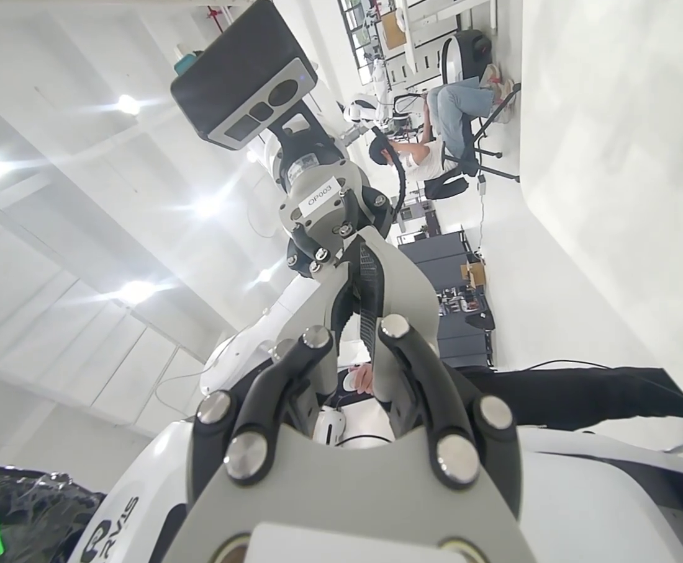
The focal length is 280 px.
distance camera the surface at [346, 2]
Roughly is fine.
about 4.4 m
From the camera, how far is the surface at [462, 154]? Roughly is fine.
about 2.0 m
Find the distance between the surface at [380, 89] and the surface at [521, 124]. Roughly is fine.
about 2.5 m
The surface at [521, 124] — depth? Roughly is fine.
about 0.4 m
